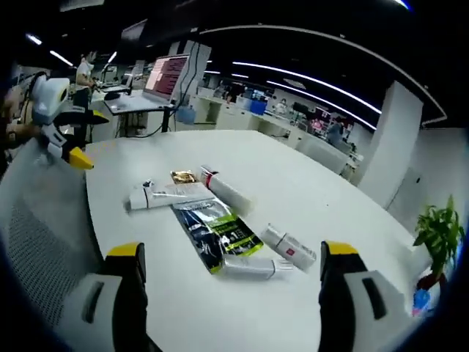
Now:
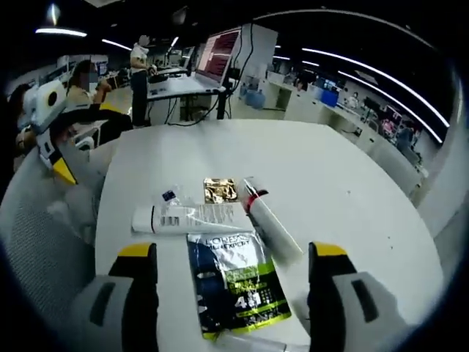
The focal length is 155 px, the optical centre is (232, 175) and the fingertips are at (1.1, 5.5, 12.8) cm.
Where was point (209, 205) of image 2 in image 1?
[181, 185]
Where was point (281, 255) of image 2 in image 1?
[239, 208]
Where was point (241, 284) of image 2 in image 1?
[220, 228]
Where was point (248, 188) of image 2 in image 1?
[204, 172]
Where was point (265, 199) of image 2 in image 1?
[218, 176]
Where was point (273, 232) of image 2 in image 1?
[229, 195]
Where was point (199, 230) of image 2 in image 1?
[180, 201]
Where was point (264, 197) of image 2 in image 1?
[217, 175]
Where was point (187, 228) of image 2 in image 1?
[171, 200]
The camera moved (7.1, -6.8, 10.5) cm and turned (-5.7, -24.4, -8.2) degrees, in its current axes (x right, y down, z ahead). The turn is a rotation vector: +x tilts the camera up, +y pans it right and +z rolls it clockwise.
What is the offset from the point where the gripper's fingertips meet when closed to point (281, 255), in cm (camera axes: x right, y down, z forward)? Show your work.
Same point in image 1: (239, 208)
Lens distortion: too large to triangulate
Depth by eye: about 20.0 cm
Right of the camera: about 7.3 cm
Down from the camera: about 11.9 cm
From the fingertips = (right, down, depth) - fingertips = (7.3, 11.9, 20.0) - (1.1, 5.5, 12.8) = (6.2, 6.4, 7.2) cm
Between the fingers? no
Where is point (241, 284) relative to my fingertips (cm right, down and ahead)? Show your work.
Same point in image 1: (220, 228)
Lens distortion: too large to triangulate
Depth by eye: about 16.5 cm
Right of the camera: about 1.1 cm
Down from the camera: about 14.3 cm
From the fingertips = (right, down, depth) - fingertips = (1.1, 14.3, 16.5) - (1.1, 5.5, 12.8) = (0.0, 8.8, 3.7) cm
Between the fingers? no
